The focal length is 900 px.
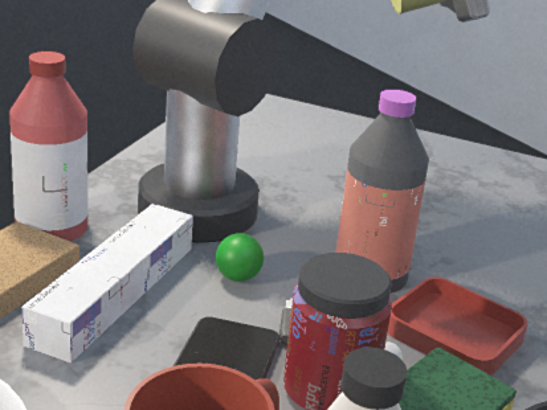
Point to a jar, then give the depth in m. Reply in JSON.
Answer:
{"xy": [333, 324], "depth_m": 0.610}

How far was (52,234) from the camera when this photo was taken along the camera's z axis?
2.706 ft

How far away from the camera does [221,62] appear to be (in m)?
0.764

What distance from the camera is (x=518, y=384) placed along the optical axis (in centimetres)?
70.4

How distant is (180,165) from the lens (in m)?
0.844

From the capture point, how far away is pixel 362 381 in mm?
415

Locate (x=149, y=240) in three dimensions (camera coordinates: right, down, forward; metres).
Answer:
(-0.107, 0.030, 0.778)

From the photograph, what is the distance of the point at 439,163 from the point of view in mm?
1060

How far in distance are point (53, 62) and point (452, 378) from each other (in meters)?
0.420

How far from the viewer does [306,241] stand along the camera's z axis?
873 millimetres

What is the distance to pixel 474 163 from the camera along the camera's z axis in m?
1.069

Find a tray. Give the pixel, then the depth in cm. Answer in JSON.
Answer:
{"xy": [457, 323], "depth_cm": 76.6}

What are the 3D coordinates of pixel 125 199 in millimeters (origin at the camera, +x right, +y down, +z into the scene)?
(-151, -6, 918)
